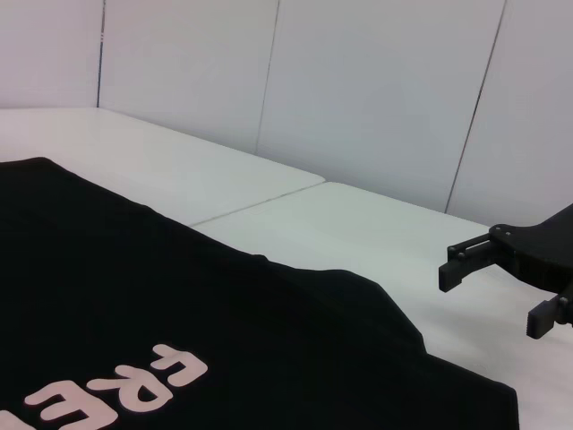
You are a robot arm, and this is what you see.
From the lens, the shirt at pixel (178,313) is about 41.7 cm away.
The spot at (494,238) and the spot at (72,340) sit about 30.7 cm from each other.
The z-distance from the camera to the spot at (204,290) is 45.6 cm.
The camera's distance to the spot at (225,142) comes out to 102.5 cm.
The estimated depth of the spot at (309,35) from the camera is 91.2 cm.
